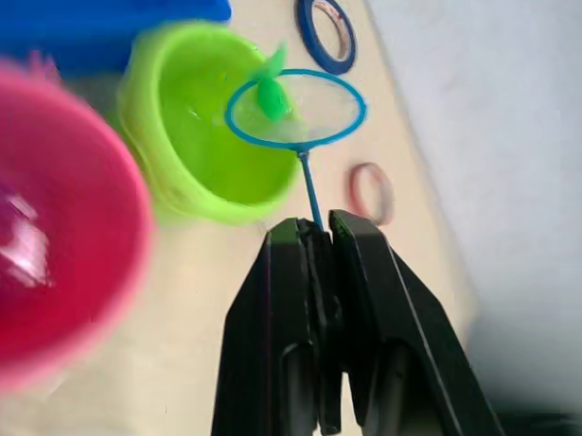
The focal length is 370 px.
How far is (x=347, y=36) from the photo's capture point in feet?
1.75

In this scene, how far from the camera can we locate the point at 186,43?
20.6cm

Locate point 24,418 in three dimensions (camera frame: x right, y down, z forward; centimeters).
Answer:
(-14.1, 10.6, 19.3)

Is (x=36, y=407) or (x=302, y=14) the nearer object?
(x=36, y=407)

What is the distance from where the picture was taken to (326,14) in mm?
515

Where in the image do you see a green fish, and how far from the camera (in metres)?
[272,98], 0.197 metres

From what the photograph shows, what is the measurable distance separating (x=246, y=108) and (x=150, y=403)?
7.97 inches

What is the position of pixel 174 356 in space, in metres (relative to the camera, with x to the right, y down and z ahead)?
(-0.084, 0.099, 0.265)

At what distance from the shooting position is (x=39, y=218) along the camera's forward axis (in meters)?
0.19

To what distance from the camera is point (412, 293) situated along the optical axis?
0.06 metres

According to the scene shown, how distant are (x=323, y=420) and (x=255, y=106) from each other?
16.1 cm

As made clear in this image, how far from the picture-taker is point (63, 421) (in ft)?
0.68

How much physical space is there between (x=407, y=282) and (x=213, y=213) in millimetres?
154

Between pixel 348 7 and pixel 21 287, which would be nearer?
pixel 21 287

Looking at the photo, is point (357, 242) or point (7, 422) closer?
point (357, 242)

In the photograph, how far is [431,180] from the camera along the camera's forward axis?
728 mm

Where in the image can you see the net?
[295,107]

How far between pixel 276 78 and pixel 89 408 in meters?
0.22

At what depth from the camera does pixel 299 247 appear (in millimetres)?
72
